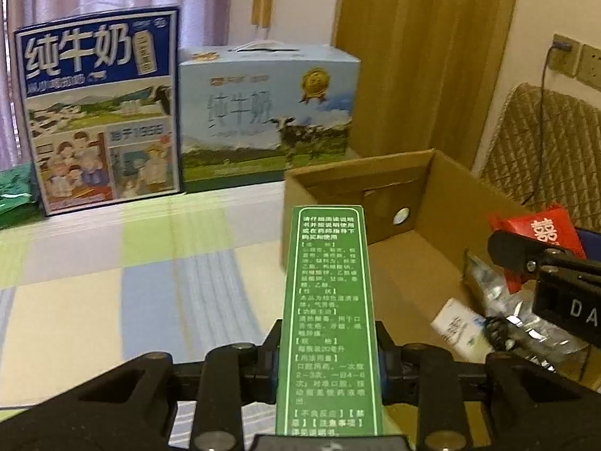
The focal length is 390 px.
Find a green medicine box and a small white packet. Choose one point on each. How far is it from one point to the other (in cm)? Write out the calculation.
Green medicine box: pixel (330, 313), depth ≈ 12.5 cm
Small white packet: pixel (456, 326), depth ≈ 36.1 cm
Offset across the image ≈ 13.6 cm
Depth offset = 36.1 − 12.5 = 23.6 cm
Straight-line distance = √(offset across the image² + depth offset²) = √(13.6² + 23.6²) = 27.2 cm
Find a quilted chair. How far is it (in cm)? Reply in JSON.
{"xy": [572, 160], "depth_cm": 73.9}
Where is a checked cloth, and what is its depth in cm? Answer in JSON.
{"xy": [71, 297], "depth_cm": 37.6}
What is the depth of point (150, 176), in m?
0.531
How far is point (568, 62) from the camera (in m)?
0.736
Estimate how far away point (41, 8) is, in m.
0.891
